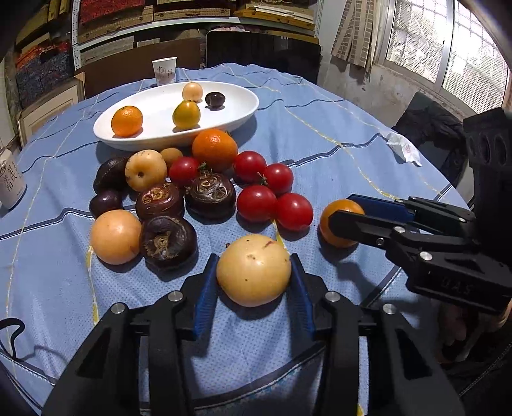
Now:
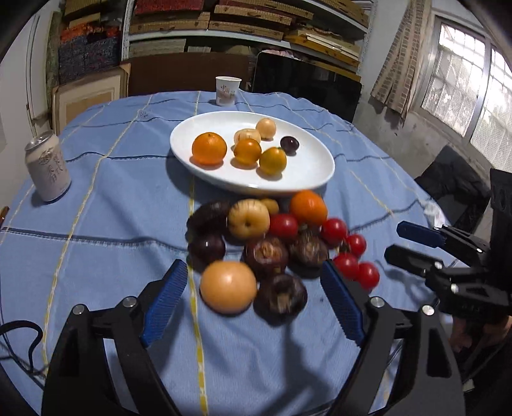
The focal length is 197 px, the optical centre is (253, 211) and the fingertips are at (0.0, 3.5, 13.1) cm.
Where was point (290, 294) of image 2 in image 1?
[169, 235]
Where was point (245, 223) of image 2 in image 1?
[138, 173]
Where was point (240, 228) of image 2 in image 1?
[135, 179]
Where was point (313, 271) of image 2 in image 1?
[218, 212]
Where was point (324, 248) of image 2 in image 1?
[229, 184]
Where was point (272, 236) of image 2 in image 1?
[166, 181]
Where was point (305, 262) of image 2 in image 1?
[198, 200]
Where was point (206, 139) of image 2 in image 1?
[121, 112]
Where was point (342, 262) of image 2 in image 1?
[250, 195]
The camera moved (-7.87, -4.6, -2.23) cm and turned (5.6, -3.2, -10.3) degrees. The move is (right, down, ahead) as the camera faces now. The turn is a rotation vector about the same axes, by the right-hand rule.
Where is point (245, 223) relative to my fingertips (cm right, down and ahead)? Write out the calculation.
Same point in image 1: (138, 173)
Lens distortion: too large to triangulate
Depth ≈ 17.9 cm
Right of the camera = (x - centre x) · depth / focal length = (245 - 253) · 17.9 / 197 = -0.7 cm
Down from the camera = (y - centre y) · depth / focal length = (223 - 211) · 17.9 / 197 = 1.1 cm
Offset = (right, down, depth) - fingertips = (-0.7, 1.1, 17.9) - (0.0, 3.5, 13.1) = (-0.7, -2.4, 4.8) cm
Between the fingers? no
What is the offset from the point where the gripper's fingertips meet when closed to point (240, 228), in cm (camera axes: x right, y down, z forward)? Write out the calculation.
Same point in image 1: (135, 179)
Lens distortion: too large to triangulate
Depth ≈ 17.9 cm
Right of the camera = (x - centre x) · depth / focal length = (240 - 253) · 17.9 / 197 = -1.2 cm
Down from the camera = (y - centre y) · depth / focal length = (228 - 211) · 17.9 / 197 = 1.5 cm
Offset = (right, down, depth) - fingertips = (-1.2, 1.5, 17.9) - (0.0, 3.5, 13.1) = (-1.2, -2.0, 4.8) cm
Between the fingers? no
